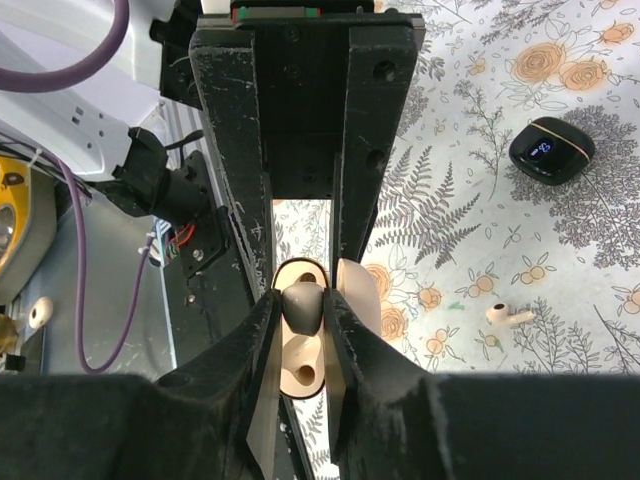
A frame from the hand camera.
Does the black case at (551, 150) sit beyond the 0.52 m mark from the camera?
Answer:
nope
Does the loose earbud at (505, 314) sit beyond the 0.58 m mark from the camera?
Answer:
nope
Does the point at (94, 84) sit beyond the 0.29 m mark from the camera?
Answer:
yep
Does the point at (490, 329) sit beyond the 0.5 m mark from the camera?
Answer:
nope
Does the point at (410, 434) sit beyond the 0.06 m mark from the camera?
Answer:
nope
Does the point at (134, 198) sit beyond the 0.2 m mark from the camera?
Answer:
yep
